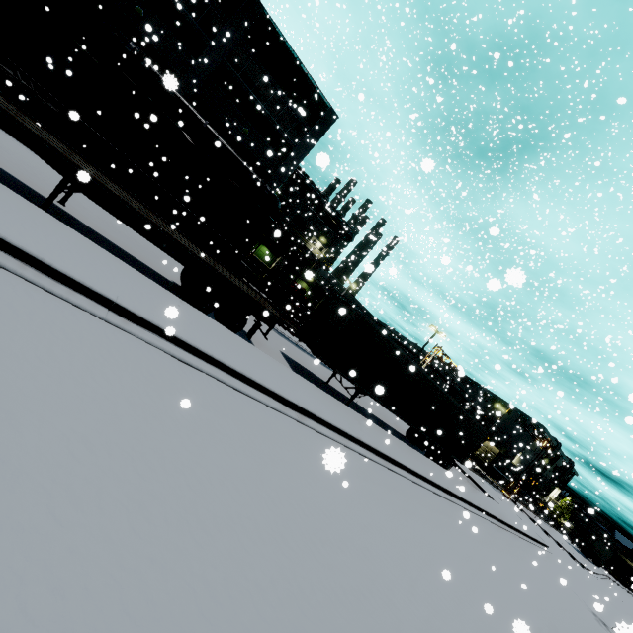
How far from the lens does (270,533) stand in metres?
3.99

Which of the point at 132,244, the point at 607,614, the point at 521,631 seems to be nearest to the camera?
the point at 521,631

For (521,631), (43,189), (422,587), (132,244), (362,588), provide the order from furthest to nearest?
1. (132,244)
2. (43,189)
3. (422,587)
4. (362,588)
5. (521,631)

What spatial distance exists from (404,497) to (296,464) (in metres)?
5.09

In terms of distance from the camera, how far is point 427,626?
187 inches

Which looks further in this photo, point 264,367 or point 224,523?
point 264,367

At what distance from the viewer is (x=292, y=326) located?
2508 centimetres

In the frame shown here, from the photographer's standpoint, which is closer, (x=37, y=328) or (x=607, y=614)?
(x=37, y=328)

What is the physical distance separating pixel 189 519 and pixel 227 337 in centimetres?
617

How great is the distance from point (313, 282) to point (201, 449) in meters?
35.0

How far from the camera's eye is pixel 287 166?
24688 millimetres

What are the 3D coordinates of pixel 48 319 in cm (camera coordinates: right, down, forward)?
(-373, 5, 441)

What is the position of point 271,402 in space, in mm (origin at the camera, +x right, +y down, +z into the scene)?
(-1114, 2117, 7832)

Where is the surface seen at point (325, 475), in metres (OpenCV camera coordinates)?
(0.20, 3.36, 6.70)

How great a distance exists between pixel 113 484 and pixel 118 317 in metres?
3.58

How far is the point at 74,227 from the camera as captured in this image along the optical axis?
9195 mm

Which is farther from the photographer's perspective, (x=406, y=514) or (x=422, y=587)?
(x=406, y=514)

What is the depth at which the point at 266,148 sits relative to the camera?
23.8 metres

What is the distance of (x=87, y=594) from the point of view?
2178 mm

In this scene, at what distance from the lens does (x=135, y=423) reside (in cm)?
391

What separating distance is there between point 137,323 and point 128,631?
16.0 feet

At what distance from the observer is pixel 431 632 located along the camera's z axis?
4.69 m

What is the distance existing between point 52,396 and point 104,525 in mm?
1556
